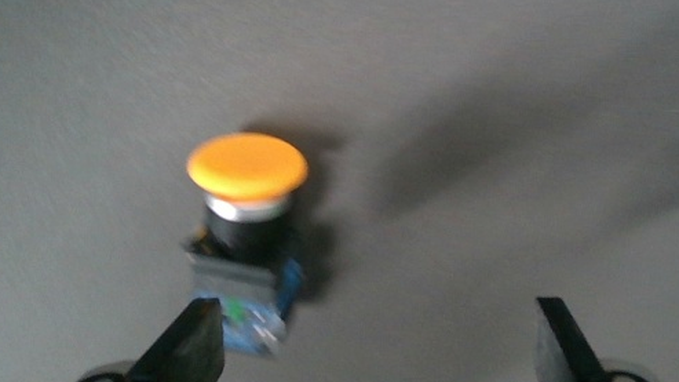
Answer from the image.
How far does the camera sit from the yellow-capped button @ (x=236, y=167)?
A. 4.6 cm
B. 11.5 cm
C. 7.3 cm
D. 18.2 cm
D. 18.2 cm
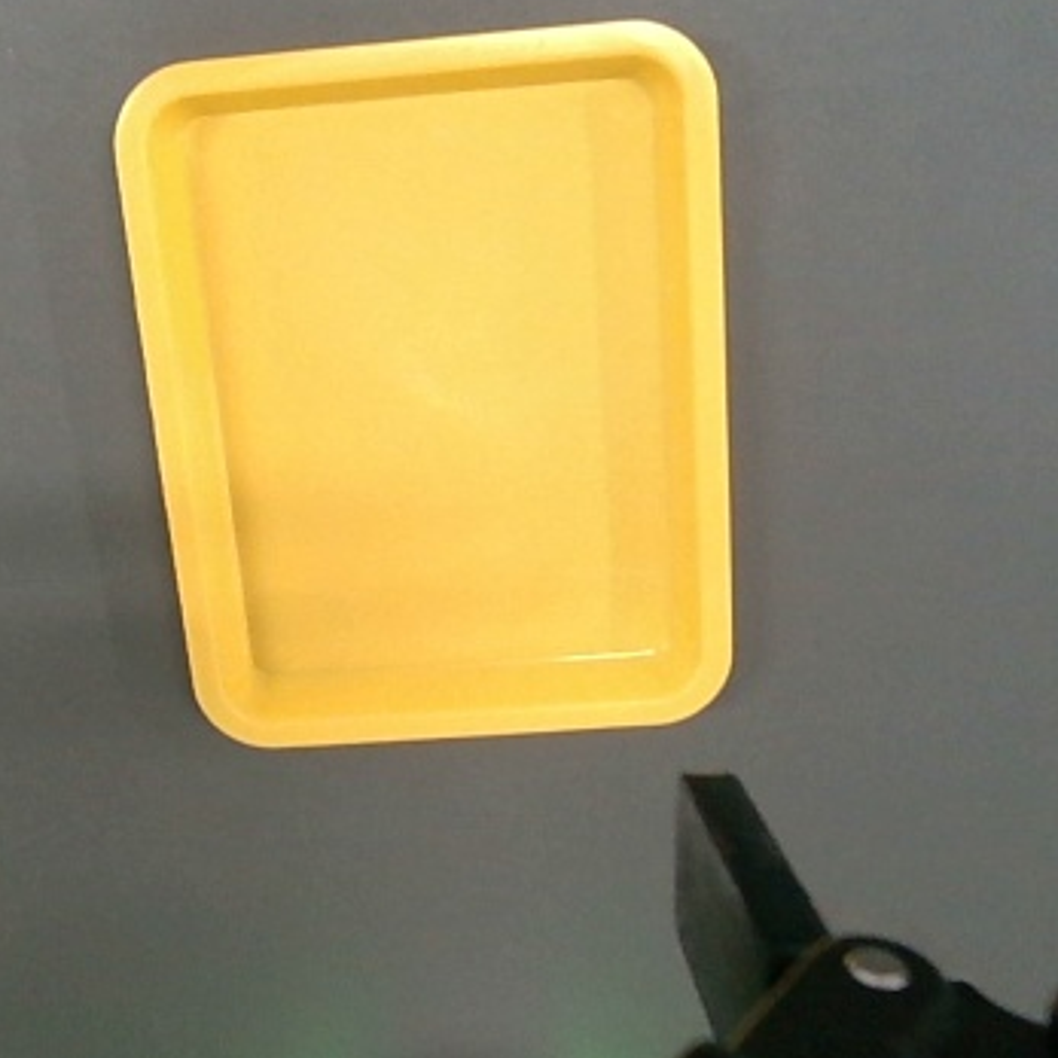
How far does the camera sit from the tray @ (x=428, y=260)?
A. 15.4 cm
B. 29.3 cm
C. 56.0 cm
C. 56.0 cm
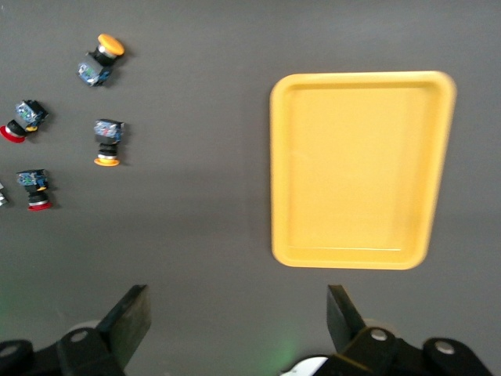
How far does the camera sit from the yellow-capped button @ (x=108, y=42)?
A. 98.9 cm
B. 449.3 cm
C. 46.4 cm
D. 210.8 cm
C. 46.4 cm
